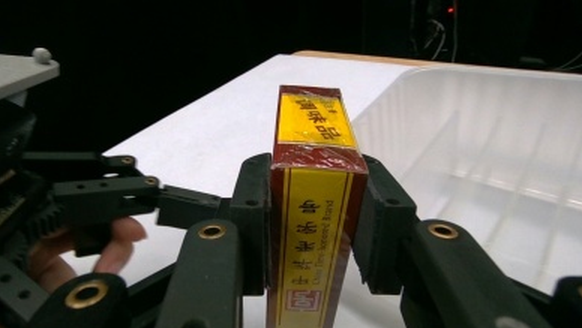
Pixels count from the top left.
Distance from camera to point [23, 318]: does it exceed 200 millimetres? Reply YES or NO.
NO
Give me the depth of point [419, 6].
roughly 1723 millimetres
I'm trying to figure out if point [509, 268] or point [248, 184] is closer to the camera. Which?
point [248, 184]
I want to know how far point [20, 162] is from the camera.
roughly 141 millimetres
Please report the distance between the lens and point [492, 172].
roughly 259 millimetres
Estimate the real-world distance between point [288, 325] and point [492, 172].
roughly 222 millimetres
